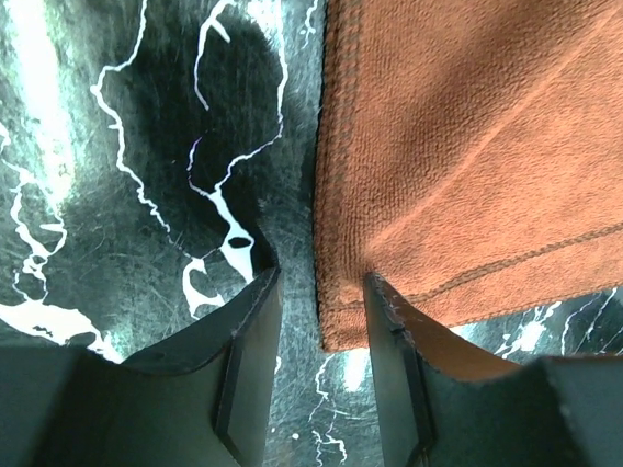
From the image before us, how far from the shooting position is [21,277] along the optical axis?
0.13 m

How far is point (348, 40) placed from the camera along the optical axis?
0.12 meters

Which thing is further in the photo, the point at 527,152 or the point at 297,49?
the point at 527,152

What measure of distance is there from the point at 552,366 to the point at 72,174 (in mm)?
119

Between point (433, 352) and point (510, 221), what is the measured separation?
107 millimetres

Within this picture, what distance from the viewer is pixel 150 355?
0.247ft

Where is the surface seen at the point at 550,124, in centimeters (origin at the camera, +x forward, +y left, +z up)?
(14.6, -8.4, 3.9)

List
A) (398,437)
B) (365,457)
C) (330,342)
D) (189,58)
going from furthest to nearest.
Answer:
(365,457)
(330,342)
(189,58)
(398,437)

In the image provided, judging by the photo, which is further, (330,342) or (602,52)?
(330,342)

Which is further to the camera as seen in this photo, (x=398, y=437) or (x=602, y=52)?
(x=602, y=52)

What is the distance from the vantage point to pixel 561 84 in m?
0.14

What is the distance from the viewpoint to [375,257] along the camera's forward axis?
153mm

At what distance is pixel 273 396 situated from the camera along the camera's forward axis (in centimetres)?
19.0

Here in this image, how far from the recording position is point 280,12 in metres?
0.11

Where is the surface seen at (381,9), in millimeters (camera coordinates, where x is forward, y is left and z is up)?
(114, -19, 61)

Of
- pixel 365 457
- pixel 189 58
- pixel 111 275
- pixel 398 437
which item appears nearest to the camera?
pixel 398 437

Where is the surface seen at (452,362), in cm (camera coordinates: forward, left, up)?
(7.3, -2.4, -2.2)

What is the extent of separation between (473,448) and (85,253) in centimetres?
11.7

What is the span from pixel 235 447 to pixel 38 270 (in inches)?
3.30

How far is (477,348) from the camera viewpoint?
8.3cm

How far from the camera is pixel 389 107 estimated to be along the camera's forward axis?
5.03 inches

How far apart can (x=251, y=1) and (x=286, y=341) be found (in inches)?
4.81

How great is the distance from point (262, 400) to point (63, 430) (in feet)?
0.27
